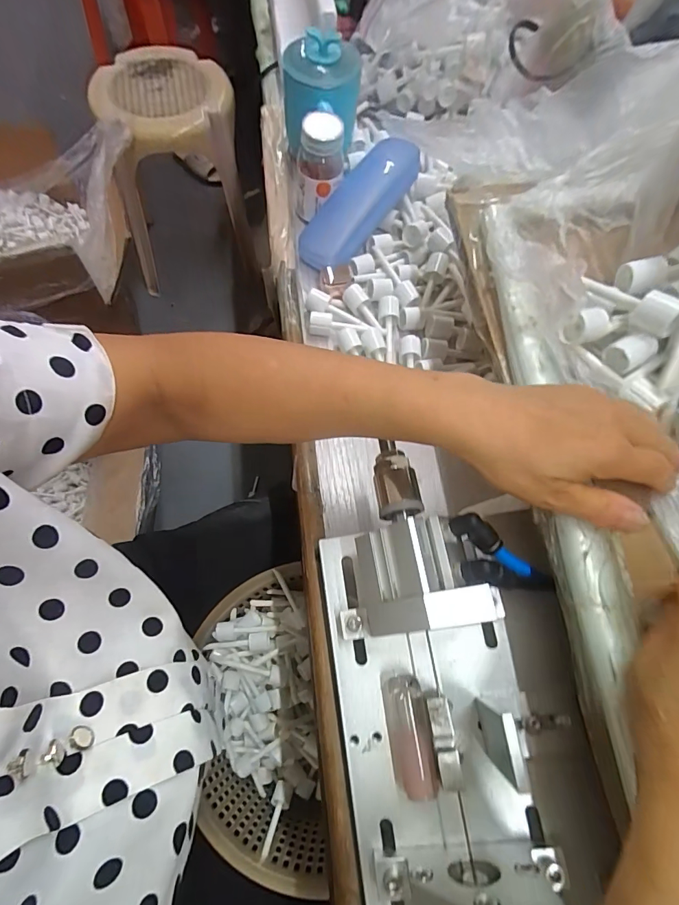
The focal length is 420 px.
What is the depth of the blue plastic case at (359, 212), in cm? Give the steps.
Edge pixels: (409, 141), (310, 268)
True span ≈ 16.6 cm
Span in pixels = √((409 − 310)² + (268 − 141)²) = 161 px
Distance = focal length × true span / span in pixels = 420 × 16.6 / 161 = 43.3 cm
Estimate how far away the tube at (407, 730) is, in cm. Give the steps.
Edge pixels: (400, 673), (421, 802)
True span ≈ 8.4 cm
Span in pixels = √((421 − 400)² + (802 − 673)²) = 131 px
Distance = focal length × true span / span in pixels = 420 × 8.4 / 131 = 26.9 cm
